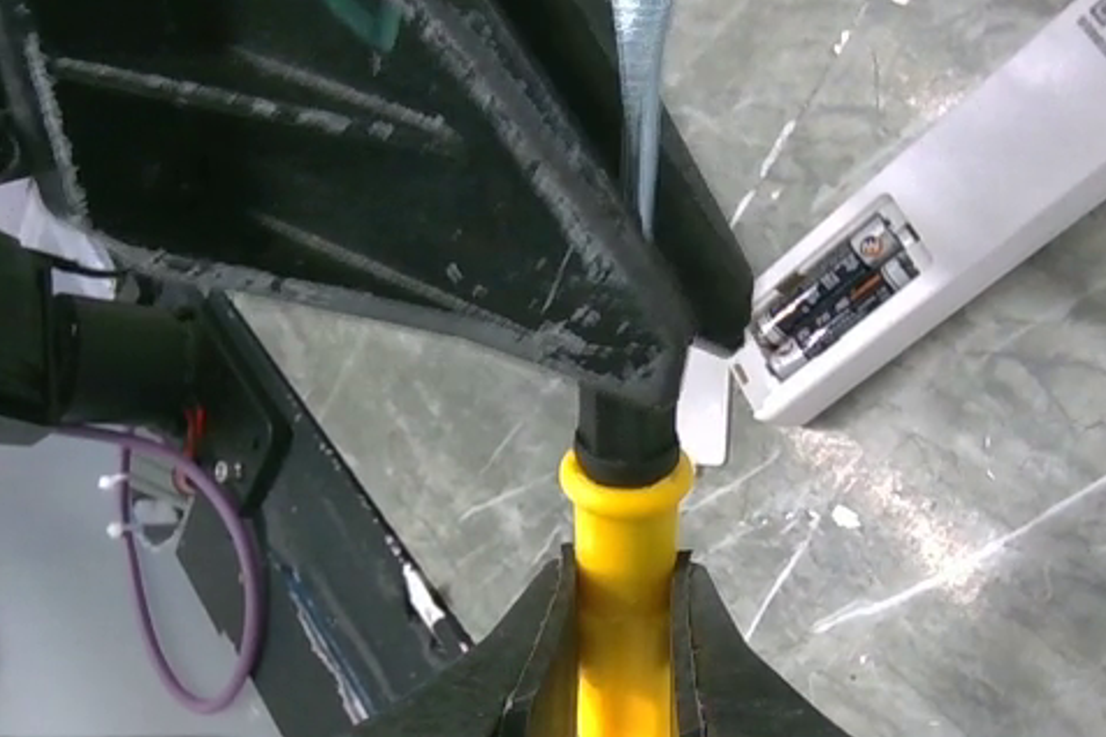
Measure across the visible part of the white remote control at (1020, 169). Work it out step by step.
Real size ≈ 3.8 cm
Endpoints: (967, 99), (1065, 228)
Apparent size = √((1065 - 967)² + (228 - 99)²) = 162 px
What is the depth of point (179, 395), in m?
0.456
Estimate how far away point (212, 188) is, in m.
0.120
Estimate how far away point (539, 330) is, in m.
0.113
